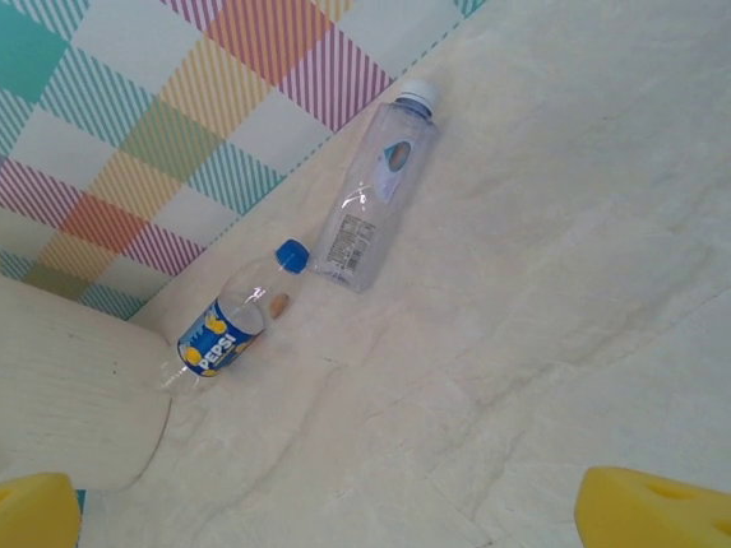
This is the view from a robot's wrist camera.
Moving your eyes upward from the bottom of the picture, which do you hit first: the white cap at (420, 92) or the blue cap at (292, 255)?
the blue cap

Two claims: the blue cap at (292, 255) is to the left of the white cap at (420, 92), or the blue cap at (292, 255) is to the right of the white cap at (420, 92), from the camera's view. Which direction appears in the false claim: right or left?
right

On a mirror-reversed display of this view, which side of the white cap at (420, 92) would the blue cap at (292, 255) show up on, left or right?
right

